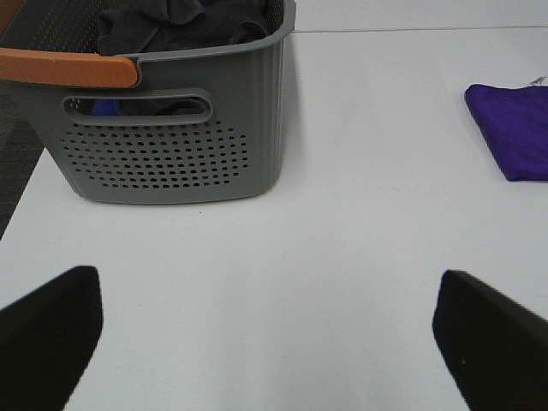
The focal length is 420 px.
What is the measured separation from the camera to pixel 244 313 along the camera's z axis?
37.5 centimetres

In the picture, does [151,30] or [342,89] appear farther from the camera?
[342,89]

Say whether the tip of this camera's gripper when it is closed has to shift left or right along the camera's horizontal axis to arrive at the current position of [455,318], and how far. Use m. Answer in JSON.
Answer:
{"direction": "right", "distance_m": 0.048}

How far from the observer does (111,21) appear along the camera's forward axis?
475mm

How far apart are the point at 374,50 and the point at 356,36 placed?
0.044m

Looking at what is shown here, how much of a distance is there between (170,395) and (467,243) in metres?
0.298

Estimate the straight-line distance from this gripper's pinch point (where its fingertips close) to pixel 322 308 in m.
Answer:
0.267

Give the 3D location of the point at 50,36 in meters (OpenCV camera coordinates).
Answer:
(-0.229, -0.156, 0.442)

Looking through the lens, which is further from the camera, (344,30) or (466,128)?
(344,30)

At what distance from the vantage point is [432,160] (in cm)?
47.9

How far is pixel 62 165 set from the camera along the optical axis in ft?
1.350

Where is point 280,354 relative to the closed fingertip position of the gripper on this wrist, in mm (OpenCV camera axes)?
(7, 107, 230)

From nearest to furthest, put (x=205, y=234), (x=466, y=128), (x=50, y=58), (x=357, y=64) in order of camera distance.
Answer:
1. (x=50, y=58)
2. (x=205, y=234)
3. (x=466, y=128)
4. (x=357, y=64)

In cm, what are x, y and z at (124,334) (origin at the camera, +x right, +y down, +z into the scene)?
(-12.8, 12.8, 36.8)

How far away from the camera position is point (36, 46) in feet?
1.374

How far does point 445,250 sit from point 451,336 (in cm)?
31.5

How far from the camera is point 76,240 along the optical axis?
17.05 inches

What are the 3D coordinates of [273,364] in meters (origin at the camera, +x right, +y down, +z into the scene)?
(0.001, 0.145, 0.346)

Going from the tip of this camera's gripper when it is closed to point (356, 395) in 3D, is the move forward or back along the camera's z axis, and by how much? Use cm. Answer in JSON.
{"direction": "forward", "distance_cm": 20.7}

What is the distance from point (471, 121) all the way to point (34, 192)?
51.8 centimetres

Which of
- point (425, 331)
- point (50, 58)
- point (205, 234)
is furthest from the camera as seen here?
point (205, 234)

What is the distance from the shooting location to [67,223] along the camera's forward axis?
1.471 feet

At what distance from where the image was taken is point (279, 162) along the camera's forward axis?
1.522 feet

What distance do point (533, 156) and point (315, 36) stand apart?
349 millimetres

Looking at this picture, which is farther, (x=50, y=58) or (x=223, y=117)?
(x=223, y=117)

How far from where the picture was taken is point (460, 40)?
0.627m

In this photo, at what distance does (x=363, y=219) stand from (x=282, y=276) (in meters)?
0.105
